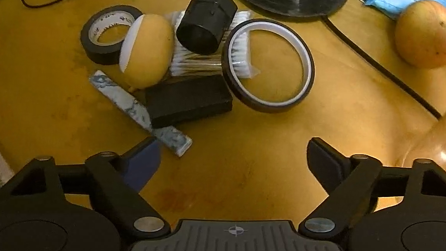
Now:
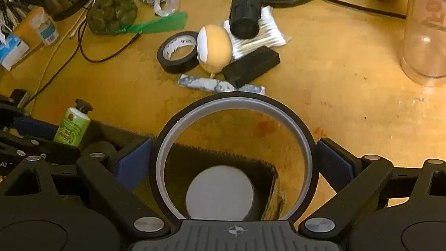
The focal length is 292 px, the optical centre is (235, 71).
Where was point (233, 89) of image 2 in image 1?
[148, 125]
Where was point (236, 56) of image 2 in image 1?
[175, 72]
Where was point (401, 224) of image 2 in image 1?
on the gripper
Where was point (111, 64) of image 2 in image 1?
[40, 16]
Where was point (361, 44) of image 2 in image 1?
[355, 118]
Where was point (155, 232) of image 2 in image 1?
on the gripper
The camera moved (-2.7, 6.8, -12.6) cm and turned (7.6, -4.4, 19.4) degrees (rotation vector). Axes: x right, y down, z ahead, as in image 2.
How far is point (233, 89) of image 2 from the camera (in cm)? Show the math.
Same point in image 1: (148, 125)
Lens distortion: small
With the camera's turn undone = (148, 125) rotated by (-7.6, 4.4, -19.4) degrees = (198, 187)
Shift in y = 187 - 89 = 98 px
Pixels from centre = 187 - 71 = 116 px
Depth = (focal length * move down - pixels from centre * move ahead) / shift = (292 * 6.8 - 116 * (-12.6)) / 98 = (1985.6 - (-1461.6)) / 98 = 3447.2 / 98 = 35.2 cm
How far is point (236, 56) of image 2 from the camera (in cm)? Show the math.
Same point in image 1: (175, 72)
Lens distortion: small
With the camera's turn undone = (175, 72) rotated by (-7.6, 4.4, -19.4) degrees = (207, 126)
Shift in y = 126 - 56 = 70 px
Pixels from centre = 126 - 71 = 55 px
Depth = (focal length * move down - pixels from centre * move ahead) / shift = (292 * 6.8 - 55 * (-12.6)) / 70 = (1985.6 - (-693)) / 70 = 2678.6 / 70 = 38.3 cm
